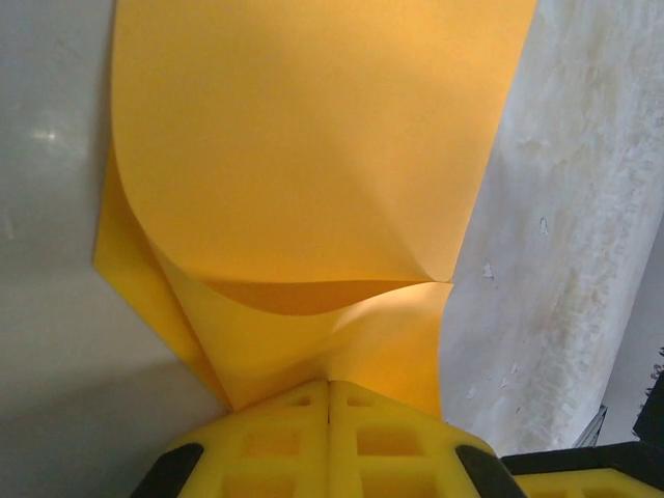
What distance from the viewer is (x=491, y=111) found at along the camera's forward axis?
117 mm

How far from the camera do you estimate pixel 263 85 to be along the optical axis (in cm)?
6.3

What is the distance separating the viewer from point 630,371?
556 mm

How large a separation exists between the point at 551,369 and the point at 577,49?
7.68 inches

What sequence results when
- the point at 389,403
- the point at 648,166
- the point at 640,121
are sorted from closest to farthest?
1. the point at 389,403
2. the point at 640,121
3. the point at 648,166

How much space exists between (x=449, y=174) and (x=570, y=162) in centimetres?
10.9

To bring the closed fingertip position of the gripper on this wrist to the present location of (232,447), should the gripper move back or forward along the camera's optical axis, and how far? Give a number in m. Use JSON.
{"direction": "back", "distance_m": 0.029}

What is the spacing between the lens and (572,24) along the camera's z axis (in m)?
0.145

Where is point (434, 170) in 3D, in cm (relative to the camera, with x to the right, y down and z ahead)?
(2.8, -2.1, 10.3)

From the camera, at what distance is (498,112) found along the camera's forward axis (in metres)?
0.121

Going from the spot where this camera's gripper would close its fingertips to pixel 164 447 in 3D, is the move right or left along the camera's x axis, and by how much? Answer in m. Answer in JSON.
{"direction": "left", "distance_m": 0.028}

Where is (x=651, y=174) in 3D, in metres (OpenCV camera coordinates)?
(0.284, -0.068, 0.352)

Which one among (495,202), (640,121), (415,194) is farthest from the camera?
(640,121)

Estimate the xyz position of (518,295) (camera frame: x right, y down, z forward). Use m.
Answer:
(0.084, 0.019, 0.178)

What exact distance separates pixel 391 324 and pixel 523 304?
110 mm

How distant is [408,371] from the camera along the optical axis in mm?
118

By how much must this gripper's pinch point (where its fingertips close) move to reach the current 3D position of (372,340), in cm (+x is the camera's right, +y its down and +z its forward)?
(1.1, -1.2, 0.8)

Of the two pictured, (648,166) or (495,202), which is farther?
(648,166)

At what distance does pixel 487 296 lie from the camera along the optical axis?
0.498 ft

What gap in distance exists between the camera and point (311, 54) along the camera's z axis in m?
0.068

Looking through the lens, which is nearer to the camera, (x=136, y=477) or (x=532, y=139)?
(x=136, y=477)

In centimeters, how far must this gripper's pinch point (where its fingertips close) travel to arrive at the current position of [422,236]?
4.8

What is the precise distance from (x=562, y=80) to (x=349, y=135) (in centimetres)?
12.0

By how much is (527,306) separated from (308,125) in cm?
16.3

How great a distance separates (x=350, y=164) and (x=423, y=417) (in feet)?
0.163

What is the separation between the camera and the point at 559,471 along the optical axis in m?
0.095

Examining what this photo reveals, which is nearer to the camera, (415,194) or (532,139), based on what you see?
(415,194)
